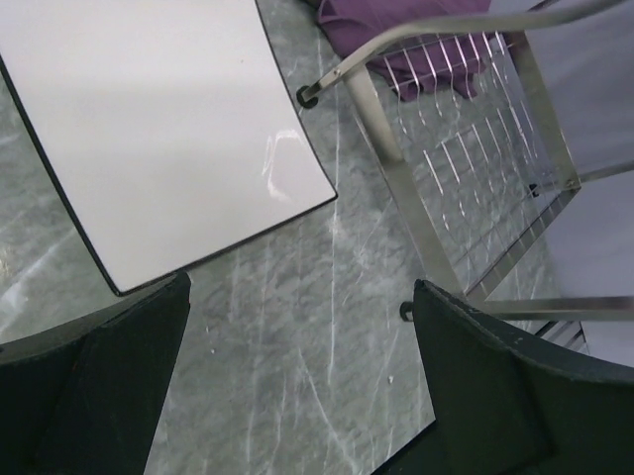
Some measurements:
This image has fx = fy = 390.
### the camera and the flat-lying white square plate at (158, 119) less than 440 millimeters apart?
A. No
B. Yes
B. Yes

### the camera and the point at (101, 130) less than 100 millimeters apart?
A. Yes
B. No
B. No

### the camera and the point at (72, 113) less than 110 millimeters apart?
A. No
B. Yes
A. No

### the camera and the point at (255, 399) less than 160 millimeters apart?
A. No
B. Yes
A. No

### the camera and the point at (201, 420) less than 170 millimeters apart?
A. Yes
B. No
B. No

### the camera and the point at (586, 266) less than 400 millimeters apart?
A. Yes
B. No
B. No

